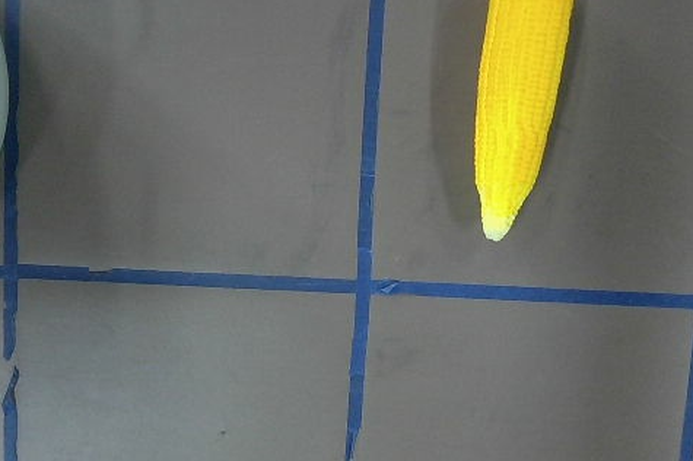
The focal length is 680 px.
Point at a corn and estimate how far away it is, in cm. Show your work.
Location: (524, 73)
Edge pixels: (479, 79), (559, 90)
Apparent span = sqrt((559 - 479)^2 + (90 - 79)^2) = 81 px
Physical span: about 4.8 cm
Depth = focal length * physical span / apparent span = 680 * 4.8 / 81 = 40.3 cm
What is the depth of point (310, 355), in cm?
47.0
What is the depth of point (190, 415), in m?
0.476
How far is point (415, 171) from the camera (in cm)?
45.5
